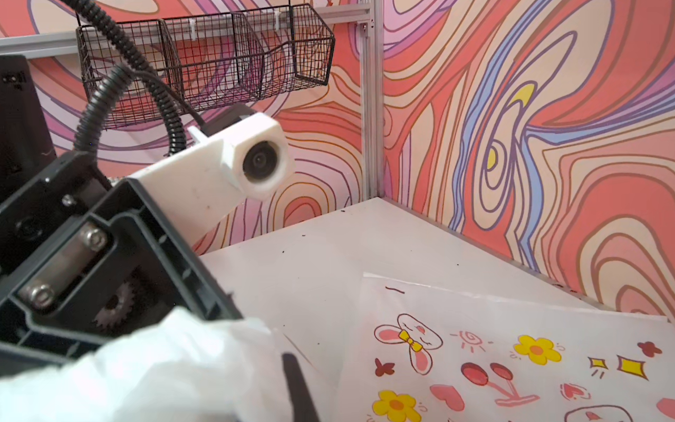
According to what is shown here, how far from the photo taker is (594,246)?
21.60 inches

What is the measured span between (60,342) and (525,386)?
1.404ft

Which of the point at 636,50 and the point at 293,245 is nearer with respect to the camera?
the point at 636,50

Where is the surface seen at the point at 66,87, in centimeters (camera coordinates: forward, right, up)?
(48.1, -42.9, 18.0)

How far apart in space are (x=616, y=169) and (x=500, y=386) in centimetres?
29.4

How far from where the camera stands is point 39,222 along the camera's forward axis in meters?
0.114

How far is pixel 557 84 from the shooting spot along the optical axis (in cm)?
52.9

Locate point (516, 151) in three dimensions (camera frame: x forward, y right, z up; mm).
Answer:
(600, 268, 90)

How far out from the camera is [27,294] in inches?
3.73

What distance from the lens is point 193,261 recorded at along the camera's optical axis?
106mm

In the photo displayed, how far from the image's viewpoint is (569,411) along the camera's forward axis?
0.388m

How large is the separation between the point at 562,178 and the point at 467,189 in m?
0.156

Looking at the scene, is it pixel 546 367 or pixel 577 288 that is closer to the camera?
pixel 546 367

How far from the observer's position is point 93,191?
0.128 meters

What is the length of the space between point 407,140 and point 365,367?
485mm

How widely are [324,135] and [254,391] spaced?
2.377 ft

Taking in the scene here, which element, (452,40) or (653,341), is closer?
(653,341)

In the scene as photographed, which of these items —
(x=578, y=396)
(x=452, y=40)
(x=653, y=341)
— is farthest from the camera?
(x=452, y=40)

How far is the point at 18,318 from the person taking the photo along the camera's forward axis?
0.312ft

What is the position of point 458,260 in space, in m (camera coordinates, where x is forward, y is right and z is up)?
(0.613, 0.183, -0.069)

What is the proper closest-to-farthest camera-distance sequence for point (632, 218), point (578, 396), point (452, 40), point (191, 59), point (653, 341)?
point (578, 396) < point (653, 341) < point (632, 218) < point (191, 59) < point (452, 40)

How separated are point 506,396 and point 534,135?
13.58 inches

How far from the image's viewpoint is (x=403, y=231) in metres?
0.695
